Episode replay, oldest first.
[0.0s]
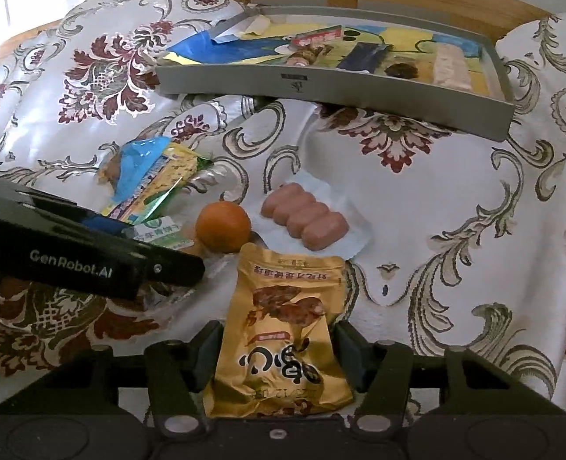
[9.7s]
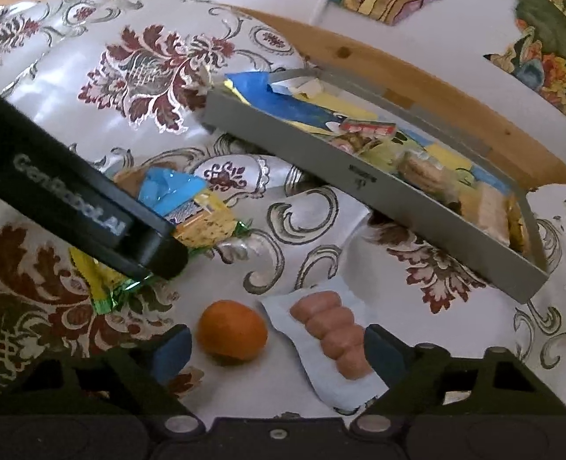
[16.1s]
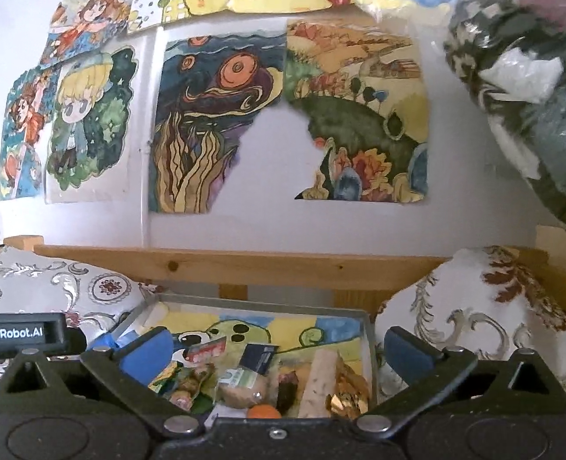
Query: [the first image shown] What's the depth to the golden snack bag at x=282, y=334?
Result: 0.136 metres
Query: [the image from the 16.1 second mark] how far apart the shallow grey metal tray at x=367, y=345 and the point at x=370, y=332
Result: 0.021 metres
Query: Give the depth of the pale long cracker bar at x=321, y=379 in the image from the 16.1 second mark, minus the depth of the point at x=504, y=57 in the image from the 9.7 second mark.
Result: -0.080 metres
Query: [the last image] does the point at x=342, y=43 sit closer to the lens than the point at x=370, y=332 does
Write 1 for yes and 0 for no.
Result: 0
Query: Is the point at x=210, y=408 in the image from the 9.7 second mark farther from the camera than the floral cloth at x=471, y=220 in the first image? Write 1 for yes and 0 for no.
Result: 0
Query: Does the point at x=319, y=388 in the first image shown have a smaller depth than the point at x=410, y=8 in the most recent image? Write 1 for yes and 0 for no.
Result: 1
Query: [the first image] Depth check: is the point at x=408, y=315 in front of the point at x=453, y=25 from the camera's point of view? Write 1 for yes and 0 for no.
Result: 1
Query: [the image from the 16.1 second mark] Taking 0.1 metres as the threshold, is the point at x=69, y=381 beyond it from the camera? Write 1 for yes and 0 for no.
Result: 0
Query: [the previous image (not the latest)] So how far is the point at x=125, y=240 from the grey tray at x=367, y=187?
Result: 0.204 metres
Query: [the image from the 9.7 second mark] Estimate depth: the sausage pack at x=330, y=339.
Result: 0.184 metres
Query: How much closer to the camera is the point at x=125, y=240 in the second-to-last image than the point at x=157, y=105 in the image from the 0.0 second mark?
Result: 0.253 metres
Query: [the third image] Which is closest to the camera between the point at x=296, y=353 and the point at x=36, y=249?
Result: the point at x=296, y=353
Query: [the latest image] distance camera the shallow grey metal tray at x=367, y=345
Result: 0.415 metres
